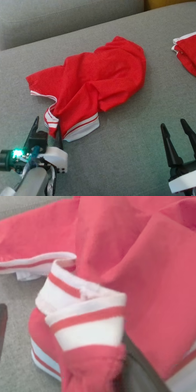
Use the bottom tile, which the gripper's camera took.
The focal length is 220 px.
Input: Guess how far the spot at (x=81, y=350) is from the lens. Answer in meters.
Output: About 0.077 meters.
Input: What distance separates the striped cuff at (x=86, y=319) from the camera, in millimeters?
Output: About 80 millimeters.
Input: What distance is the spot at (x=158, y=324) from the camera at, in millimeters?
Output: About 109 millimeters.
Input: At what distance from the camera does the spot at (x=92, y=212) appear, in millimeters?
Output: About 141 millimeters.
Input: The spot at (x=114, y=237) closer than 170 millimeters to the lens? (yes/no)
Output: Yes.
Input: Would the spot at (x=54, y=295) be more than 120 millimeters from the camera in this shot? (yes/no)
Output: No.
